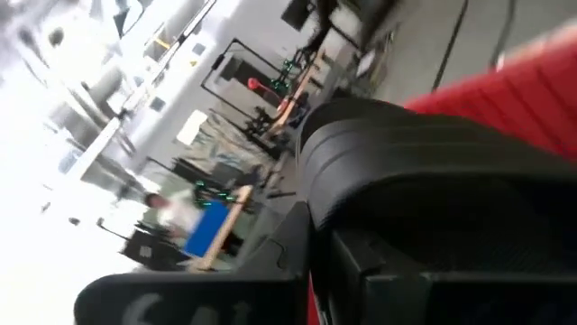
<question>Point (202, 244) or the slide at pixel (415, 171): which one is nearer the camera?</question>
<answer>the slide at pixel (415, 171)</answer>
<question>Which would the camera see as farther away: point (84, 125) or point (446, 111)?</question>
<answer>point (84, 125)</answer>
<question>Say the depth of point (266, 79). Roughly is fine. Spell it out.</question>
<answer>thirteen feet</answer>
